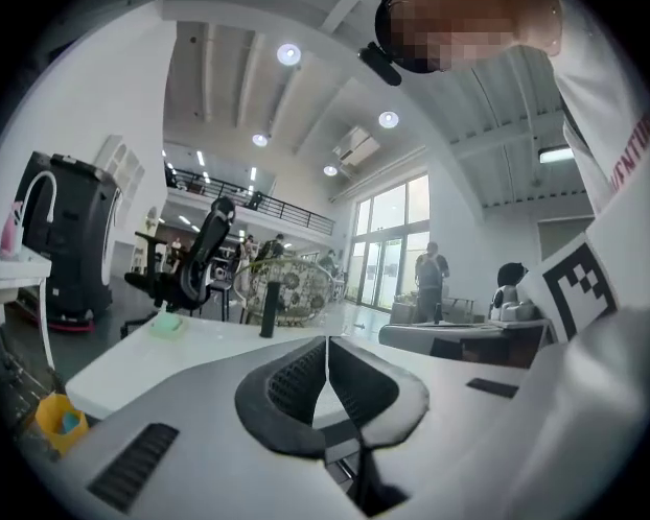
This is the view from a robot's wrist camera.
Tell me the distance from the camera to point x=456, y=203. Report lengths in metres.
Answer:
2.95
What's the depth of point x=356, y=183 in this frame (metres)?
Answer:
5.87
What distance is there between point x=287, y=182 and point x=351, y=225 (metres)?
Answer:
3.17
Give the depth of point x=270, y=315 relative to the camera. Report lengths in metres.
Answer:
0.47
Need depth of point x=351, y=225 from the camera. Report lengths in metres.
Answer:
6.43
How far from the camera would you say point x=287, y=182 is (metres)?
Answer:
6.00
